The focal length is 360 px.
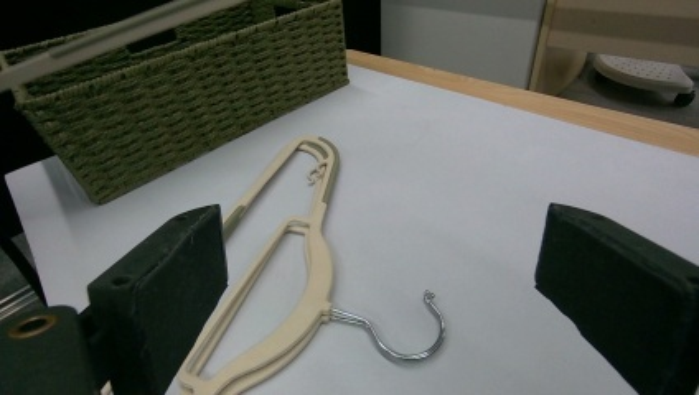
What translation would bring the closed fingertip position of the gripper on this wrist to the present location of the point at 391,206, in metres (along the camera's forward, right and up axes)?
(0.219, 0.031, -0.002)

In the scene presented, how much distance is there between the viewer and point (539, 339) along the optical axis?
0.22m

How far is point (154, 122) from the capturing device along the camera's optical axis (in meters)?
0.38

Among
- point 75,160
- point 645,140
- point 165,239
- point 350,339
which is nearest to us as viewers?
point 165,239

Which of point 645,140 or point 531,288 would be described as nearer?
point 531,288

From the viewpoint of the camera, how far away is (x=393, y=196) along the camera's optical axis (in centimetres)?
34.2

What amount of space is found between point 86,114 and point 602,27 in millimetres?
1471

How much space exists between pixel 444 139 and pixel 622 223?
0.19 meters

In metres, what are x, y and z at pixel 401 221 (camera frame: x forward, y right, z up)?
(0.315, 0.046, -0.021)

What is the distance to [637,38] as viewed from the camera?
114.3 cm

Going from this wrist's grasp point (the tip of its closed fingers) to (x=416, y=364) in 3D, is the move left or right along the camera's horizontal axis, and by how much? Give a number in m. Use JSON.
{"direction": "right", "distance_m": 0.033}

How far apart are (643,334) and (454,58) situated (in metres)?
1.70

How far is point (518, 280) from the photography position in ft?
0.84

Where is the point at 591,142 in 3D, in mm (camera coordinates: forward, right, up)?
(369, 251, 57)

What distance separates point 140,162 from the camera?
0.39m

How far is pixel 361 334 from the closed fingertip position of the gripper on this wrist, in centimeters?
15.2

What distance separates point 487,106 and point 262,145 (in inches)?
11.24

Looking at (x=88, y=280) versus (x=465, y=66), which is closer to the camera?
(x=88, y=280)

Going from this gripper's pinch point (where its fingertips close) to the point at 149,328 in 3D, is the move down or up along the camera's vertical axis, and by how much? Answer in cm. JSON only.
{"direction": "down", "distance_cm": 1.7}

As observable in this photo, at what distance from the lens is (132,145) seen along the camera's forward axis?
380 mm

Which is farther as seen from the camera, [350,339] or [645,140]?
[645,140]

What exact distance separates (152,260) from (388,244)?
0.795ft

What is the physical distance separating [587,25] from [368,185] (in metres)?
1.30

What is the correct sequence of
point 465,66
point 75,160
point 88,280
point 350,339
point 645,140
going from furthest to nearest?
point 465,66
point 645,140
point 75,160
point 88,280
point 350,339

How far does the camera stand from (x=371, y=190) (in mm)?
353

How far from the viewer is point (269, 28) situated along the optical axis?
0.43 m

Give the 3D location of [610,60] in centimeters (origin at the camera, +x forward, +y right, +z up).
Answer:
(160.5, 118.3, 62.1)
